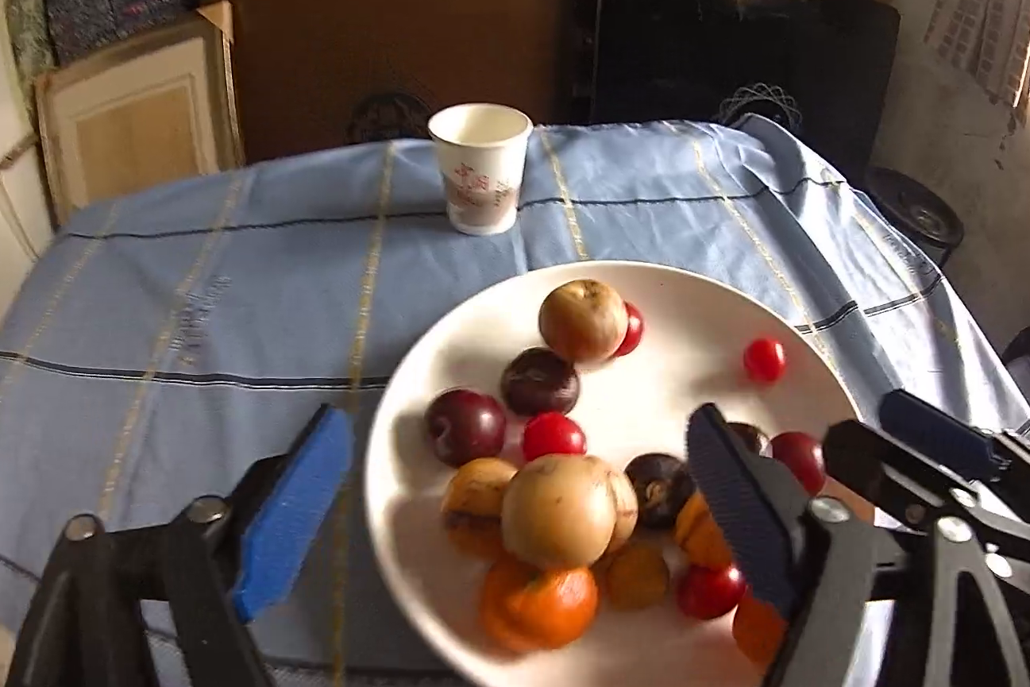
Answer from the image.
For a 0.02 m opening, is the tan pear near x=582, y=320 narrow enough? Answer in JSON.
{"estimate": false}
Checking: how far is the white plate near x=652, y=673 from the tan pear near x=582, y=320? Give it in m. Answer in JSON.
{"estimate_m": 0.172}
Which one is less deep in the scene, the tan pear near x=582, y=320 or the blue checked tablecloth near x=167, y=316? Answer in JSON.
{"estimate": "tan pear"}
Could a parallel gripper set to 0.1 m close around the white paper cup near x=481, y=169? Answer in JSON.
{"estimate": true}
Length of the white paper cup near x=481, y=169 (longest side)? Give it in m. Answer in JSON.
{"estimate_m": 0.104}
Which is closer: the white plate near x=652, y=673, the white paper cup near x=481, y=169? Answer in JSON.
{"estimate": "white plate"}
